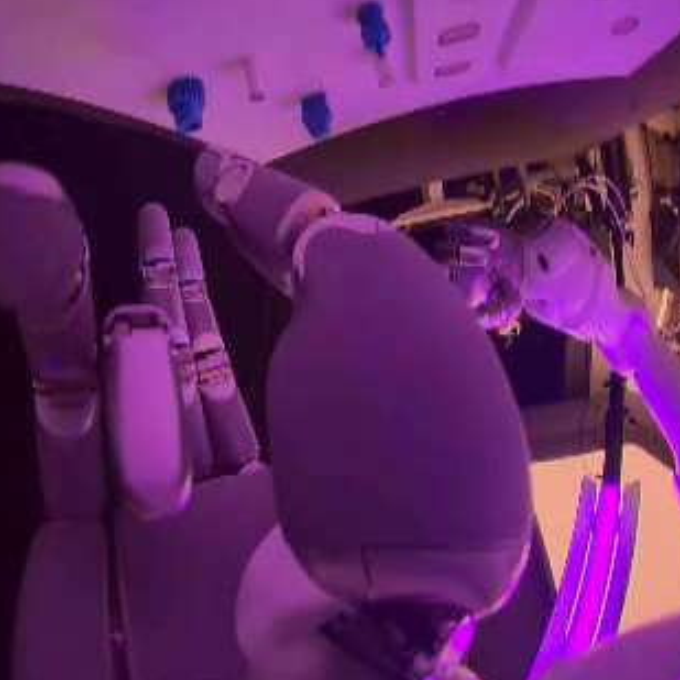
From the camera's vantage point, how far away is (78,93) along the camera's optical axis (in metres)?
0.085

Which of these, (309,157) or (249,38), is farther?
(309,157)

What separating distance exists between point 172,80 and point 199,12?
0.047 m

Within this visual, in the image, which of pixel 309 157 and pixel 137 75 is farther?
pixel 309 157

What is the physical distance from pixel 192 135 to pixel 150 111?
5.2 centimetres

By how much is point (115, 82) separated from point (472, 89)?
25.4cm

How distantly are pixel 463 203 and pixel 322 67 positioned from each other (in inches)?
60.04

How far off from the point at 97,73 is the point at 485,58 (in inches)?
9.01

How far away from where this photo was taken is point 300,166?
34.3 centimetres

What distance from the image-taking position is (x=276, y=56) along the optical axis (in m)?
0.126

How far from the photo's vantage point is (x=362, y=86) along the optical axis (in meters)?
0.181

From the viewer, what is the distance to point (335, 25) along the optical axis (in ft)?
0.373

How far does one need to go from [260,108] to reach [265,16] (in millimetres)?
86

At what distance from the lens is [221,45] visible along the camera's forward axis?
0.103 meters

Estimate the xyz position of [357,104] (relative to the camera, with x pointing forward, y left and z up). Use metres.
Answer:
(0.207, -0.021, 0.147)

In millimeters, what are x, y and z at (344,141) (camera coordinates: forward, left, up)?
(288, -11, 167)

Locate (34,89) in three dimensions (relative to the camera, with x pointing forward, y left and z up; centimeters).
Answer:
(6.5, 13.7, 9.4)

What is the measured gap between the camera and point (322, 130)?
0.601 ft

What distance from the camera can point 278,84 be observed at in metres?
0.154

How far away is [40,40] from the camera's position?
4.7 cm
